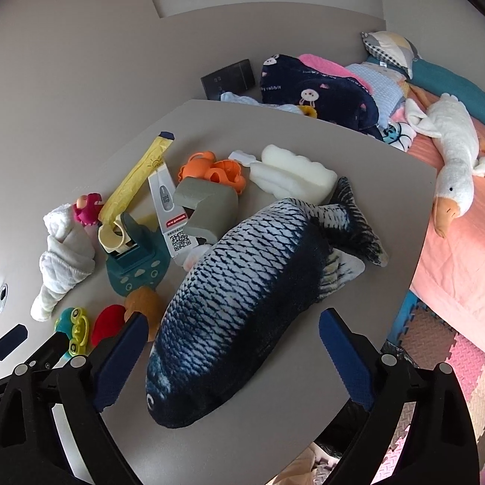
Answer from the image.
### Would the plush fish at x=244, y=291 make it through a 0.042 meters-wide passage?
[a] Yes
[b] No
b

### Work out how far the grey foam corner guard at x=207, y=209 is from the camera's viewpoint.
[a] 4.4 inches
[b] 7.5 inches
b

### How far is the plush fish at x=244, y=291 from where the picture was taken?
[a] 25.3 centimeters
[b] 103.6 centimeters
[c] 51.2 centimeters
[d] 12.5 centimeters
d

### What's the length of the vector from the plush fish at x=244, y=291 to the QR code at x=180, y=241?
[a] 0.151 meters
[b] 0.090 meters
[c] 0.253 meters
b

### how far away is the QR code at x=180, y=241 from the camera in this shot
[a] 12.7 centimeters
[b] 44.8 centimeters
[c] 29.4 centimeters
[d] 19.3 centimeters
d

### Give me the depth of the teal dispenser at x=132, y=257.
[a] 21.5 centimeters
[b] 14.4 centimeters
a

